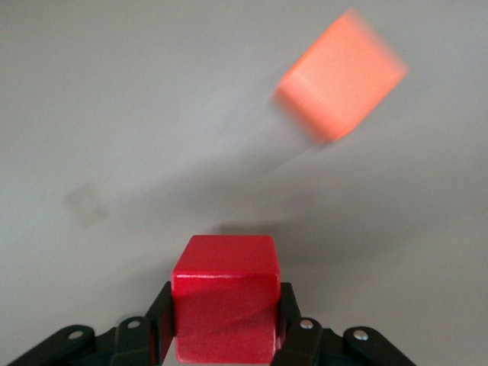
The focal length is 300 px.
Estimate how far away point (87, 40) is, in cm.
19.1
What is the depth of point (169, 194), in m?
0.206
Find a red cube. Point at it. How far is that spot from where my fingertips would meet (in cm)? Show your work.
Where the fingertips would meet: at (227, 298), depth ≈ 16.4 cm
Red cube: at (226, 281), depth ≈ 13.5 cm
Ahead = object depth − fingertip depth = 13.5 − 16.4 = -2.9 cm
Right of the fingertips ≈ 0.1 cm
Down from the fingertips ≈ -1.9 cm
Distance = √(ahead² + right² + down²) = √((-2.9)² + 0.1² + (-1.9)²) = 3.5 cm
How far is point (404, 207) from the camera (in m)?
0.211
